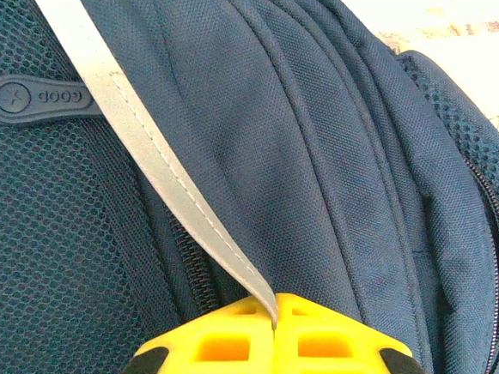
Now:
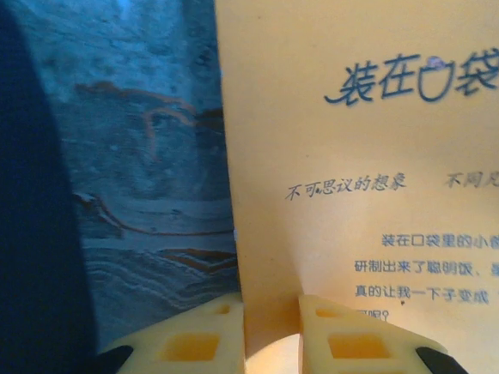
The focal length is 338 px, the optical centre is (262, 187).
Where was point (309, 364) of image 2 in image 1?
on the gripper
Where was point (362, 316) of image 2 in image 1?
moved
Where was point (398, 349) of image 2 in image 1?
on the gripper
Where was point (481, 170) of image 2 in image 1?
out of view
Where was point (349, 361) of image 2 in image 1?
on the gripper
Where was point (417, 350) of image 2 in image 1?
on the gripper
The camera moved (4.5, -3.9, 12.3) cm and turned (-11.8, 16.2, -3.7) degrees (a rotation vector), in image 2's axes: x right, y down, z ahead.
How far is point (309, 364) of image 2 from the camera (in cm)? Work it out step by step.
Same point in image 1: it moves with the camera, so can't triangulate
Depth by eye ~ 6.1 cm
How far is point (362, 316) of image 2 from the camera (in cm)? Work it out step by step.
Same point in image 1: it moved, so can't triangulate
Depth by eye ~ 7.6 cm
